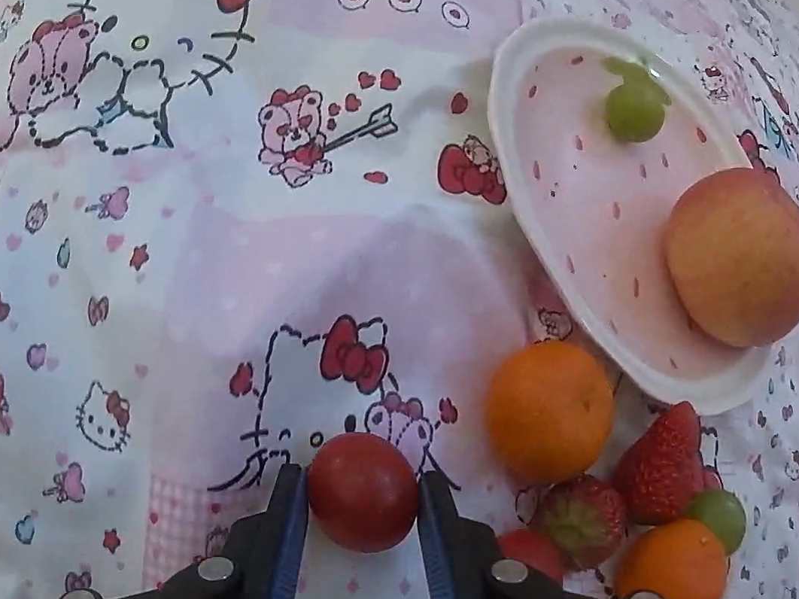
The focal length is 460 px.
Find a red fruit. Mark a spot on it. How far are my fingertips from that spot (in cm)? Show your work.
Where the fingertips would meet: pixel (359, 486), depth: about 13.1 cm
Red fruit: pixel (362, 492), depth: about 11.1 cm
Ahead = object depth - fingertip depth = 11.1 - 13.1 = -2.0 cm
Right of the fingertips: about 0.1 cm
Down from the fingertips: about -0.3 cm
Distance = sqrt(ahead^2 + right^2 + down^2) = sqrt((-2.0)^2 + 0.1^2 + (-0.3)^2) = 2.0 cm
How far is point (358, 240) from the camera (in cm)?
13.4
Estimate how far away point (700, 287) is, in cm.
15.1
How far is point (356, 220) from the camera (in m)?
0.14
